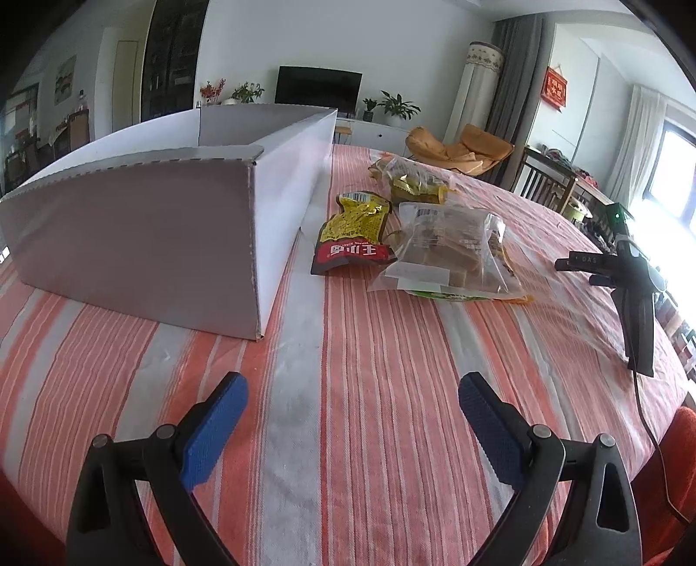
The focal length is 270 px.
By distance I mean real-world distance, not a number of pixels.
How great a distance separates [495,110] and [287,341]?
3163 mm

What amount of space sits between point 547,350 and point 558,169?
2.410 meters

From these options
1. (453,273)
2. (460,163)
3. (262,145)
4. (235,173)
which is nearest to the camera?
(235,173)

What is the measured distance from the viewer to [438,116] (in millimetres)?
2479

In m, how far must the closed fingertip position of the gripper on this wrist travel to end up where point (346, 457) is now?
0.056

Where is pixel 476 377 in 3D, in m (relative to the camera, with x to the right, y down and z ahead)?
(0.052, 0.034, 0.102)

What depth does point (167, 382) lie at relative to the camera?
0.140 m

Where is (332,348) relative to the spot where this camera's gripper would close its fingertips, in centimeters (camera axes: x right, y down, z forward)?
(-1.4, 0.1, 5.8)

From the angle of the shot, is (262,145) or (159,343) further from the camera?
(159,343)

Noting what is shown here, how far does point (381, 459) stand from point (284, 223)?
177mm

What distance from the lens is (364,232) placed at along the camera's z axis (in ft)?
0.931

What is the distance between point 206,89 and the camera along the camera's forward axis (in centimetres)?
206.1

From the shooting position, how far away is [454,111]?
2313 millimetres

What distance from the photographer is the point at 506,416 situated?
0.248 feet

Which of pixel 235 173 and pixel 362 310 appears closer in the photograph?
pixel 235 173

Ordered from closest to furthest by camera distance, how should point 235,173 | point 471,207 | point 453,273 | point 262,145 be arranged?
1. point 235,173
2. point 262,145
3. point 453,273
4. point 471,207

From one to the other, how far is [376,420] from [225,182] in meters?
0.154

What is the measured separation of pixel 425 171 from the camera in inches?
13.60

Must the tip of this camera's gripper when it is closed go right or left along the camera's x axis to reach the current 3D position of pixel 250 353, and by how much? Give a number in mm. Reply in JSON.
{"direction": "left", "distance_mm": 70}

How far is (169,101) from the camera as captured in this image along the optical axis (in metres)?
1.955

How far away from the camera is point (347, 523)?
10.4cm

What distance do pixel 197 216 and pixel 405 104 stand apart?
125.15 inches

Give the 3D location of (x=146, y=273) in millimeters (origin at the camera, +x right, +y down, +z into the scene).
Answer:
(-136, -16, 139)

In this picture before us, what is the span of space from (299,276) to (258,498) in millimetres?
182

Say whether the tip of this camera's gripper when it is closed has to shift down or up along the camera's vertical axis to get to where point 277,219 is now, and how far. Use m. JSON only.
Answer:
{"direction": "up", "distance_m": 0.087}

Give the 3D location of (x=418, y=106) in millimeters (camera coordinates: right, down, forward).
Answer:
(742, -2170, 2416)

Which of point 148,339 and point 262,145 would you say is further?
point 148,339
